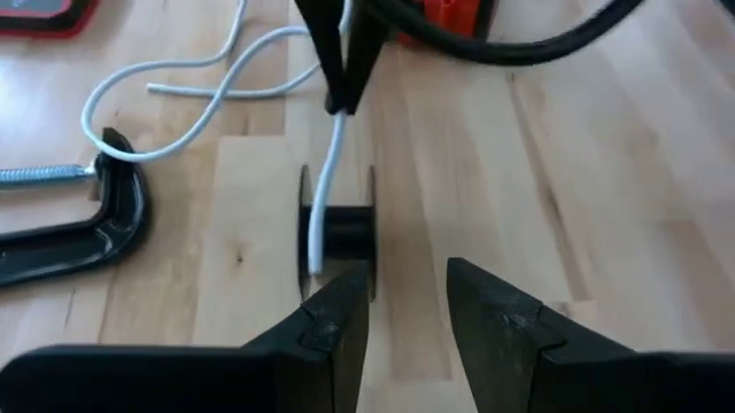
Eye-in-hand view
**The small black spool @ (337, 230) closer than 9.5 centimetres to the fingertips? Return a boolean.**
True

